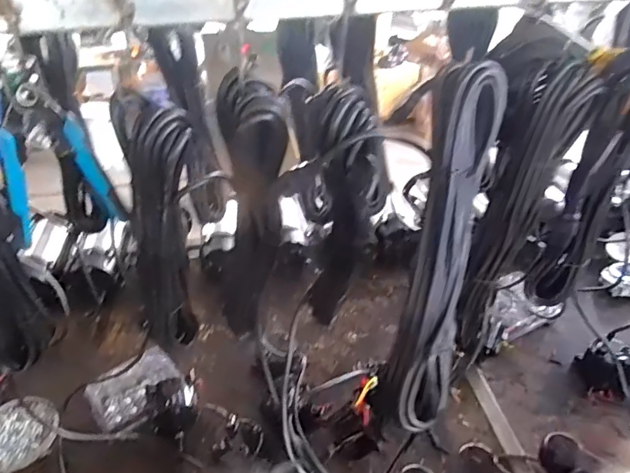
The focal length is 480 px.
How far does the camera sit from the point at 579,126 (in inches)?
20.05

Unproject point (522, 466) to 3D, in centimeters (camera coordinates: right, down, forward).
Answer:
(35.9, 40.0, 84.0)

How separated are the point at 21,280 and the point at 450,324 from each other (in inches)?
18.69

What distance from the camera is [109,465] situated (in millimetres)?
848

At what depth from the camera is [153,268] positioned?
0.552 meters

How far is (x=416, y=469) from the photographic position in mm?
652

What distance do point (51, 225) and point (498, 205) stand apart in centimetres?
115.9

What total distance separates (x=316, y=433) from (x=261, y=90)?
0.663m

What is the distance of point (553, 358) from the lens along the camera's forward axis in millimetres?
1059

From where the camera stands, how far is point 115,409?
3.005ft

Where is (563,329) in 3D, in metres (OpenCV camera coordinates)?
(0.548, 0.206, 1.067)

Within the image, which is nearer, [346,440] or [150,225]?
[150,225]

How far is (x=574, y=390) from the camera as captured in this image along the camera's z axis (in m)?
1.010

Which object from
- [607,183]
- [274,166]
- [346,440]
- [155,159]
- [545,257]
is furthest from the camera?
[346,440]

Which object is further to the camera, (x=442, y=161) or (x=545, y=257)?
(x=545, y=257)

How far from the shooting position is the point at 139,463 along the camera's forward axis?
2.763ft

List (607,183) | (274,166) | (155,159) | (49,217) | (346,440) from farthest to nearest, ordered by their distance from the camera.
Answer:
(49,217) → (346,440) → (607,183) → (274,166) → (155,159)

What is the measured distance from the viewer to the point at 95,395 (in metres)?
0.947

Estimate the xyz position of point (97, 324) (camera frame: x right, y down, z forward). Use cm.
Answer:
(-50.7, 20.4, 113.0)

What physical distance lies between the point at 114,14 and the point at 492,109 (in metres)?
0.351

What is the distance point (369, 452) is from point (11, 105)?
746 mm

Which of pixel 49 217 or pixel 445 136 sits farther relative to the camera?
pixel 49 217

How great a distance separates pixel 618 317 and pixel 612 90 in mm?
848
